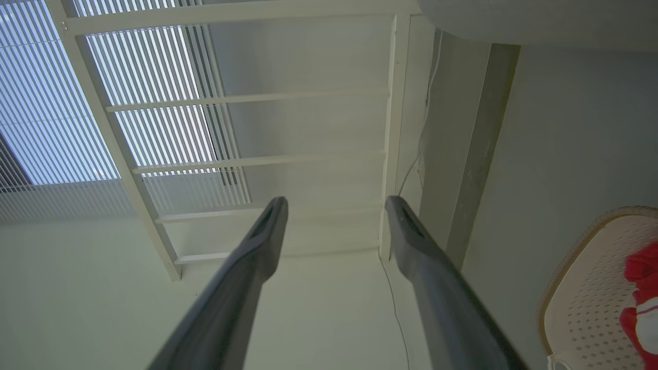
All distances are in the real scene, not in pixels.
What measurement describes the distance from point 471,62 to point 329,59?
0.466 meters

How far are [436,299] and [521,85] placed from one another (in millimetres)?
678

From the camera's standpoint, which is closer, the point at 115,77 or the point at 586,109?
the point at 586,109

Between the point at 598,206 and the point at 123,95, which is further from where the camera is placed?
the point at 123,95

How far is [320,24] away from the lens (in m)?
0.819

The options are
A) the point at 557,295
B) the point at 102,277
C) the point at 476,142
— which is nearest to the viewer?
the point at 557,295

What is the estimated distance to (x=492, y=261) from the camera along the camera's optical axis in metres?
0.704

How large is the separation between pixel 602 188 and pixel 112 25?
1097 mm

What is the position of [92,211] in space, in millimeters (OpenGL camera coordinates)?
(-1042, -118, -1073)

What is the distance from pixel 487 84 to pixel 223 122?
0.747 m

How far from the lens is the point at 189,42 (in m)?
0.683

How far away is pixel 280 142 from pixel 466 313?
1.005 metres

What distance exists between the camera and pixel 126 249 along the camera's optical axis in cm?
103.3

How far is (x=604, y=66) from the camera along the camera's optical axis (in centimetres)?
37.2

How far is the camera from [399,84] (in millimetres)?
686

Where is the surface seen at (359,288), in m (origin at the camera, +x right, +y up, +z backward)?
(0.122, -0.402, -0.977)

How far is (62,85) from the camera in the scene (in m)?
0.815

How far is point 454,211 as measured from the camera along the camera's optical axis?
750mm

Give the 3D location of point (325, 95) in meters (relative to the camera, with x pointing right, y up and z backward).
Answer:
(-0.009, 0.253, -0.706)

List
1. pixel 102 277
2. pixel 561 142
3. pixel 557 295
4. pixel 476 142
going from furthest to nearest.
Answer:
1. pixel 102 277
2. pixel 476 142
3. pixel 561 142
4. pixel 557 295

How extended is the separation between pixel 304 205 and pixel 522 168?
30.71 inches

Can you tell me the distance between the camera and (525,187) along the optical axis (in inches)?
22.16

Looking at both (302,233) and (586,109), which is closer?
(586,109)
